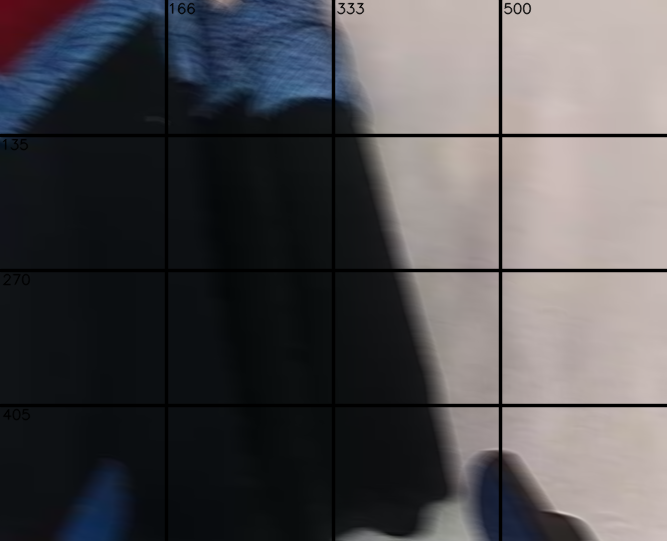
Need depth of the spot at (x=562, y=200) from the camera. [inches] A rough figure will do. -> 6
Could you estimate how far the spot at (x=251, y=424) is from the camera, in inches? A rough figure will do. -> 5
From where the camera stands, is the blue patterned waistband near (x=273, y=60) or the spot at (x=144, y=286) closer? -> spot at (x=144, y=286)
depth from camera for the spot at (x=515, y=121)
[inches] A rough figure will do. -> 6
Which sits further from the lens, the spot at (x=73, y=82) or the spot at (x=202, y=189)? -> spot at (x=73, y=82)
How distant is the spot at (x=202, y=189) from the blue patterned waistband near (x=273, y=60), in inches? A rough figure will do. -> 2
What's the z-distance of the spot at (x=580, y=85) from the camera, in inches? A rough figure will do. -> 6
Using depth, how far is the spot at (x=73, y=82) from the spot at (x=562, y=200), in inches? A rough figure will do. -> 6
